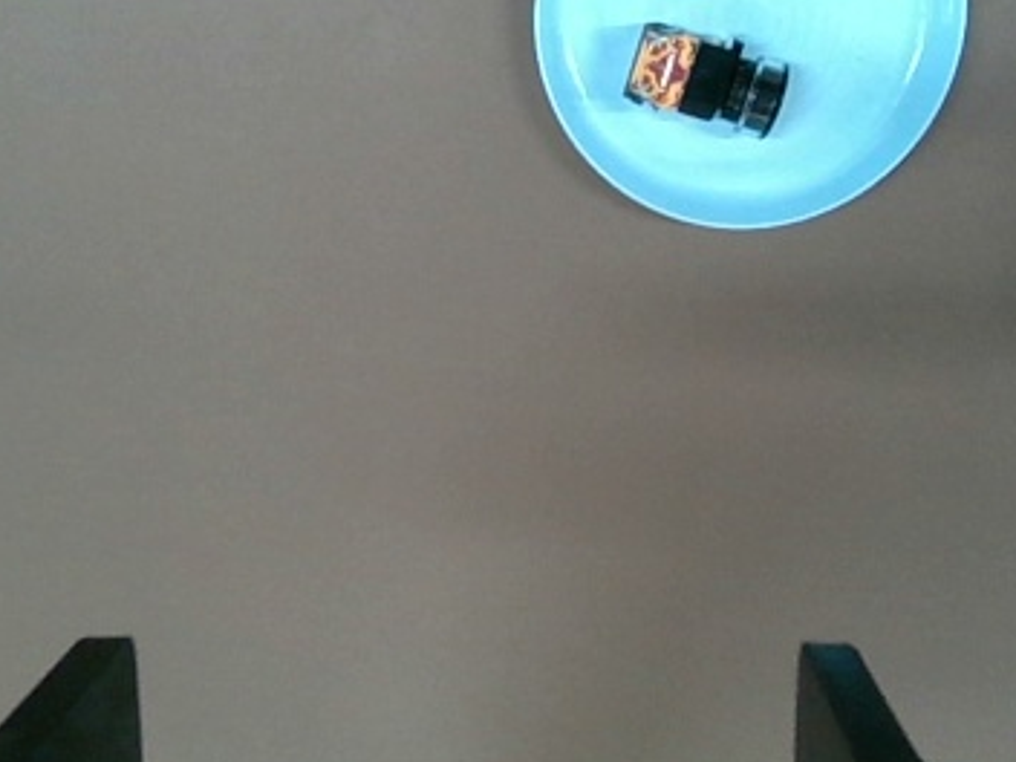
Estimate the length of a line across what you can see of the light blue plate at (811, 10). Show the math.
Physical size ≈ 18.5 cm
Opposite edges: (538, 10), (965, 10)
Size in pixels = 965 − 538 = 427 px
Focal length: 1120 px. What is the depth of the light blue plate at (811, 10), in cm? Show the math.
Distance from the camera = focal length × physical size ÷ size in pixels = 1120 × 18.5 ÷ 427 = 48.5 cm
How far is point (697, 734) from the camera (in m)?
0.604
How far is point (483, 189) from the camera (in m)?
0.530
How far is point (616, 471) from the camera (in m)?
0.565
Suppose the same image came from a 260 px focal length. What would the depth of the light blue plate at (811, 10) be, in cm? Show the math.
Distance from the camera = focal length × physical size ÷ size in pixels = 260 × 18.5 ÷ 427 = 11.3 cm
